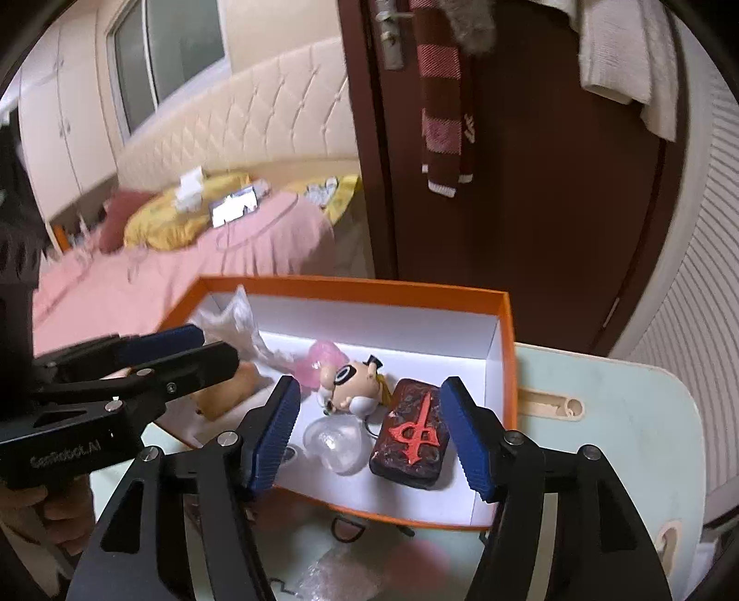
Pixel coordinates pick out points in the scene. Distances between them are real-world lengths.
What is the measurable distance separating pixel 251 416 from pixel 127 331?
0.57m

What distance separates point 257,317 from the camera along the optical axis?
0.806 feet

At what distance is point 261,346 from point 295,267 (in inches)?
15.45

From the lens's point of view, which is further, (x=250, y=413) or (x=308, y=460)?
(x=308, y=460)

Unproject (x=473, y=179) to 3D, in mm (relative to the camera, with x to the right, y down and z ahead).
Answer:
(242, -301, 572)

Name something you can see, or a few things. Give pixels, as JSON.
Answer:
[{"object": "crumpled clear wrapper", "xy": [324, 578]}]

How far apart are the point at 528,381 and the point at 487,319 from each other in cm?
6.6

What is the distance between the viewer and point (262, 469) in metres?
0.07

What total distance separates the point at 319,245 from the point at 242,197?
0.34 m

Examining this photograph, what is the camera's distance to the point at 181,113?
74.5 cm

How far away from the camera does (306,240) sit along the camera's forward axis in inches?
23.22

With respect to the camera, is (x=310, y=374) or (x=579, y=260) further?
(x=579, y=260)

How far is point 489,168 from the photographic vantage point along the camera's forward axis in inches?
21.07

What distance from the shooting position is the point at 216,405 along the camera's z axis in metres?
0.17

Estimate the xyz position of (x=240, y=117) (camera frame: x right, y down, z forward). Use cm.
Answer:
(-40.6, -61.5, 68.7)

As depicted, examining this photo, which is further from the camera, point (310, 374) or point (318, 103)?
point (318, 103)

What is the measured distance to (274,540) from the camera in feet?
0.41

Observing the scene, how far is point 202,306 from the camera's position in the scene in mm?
220
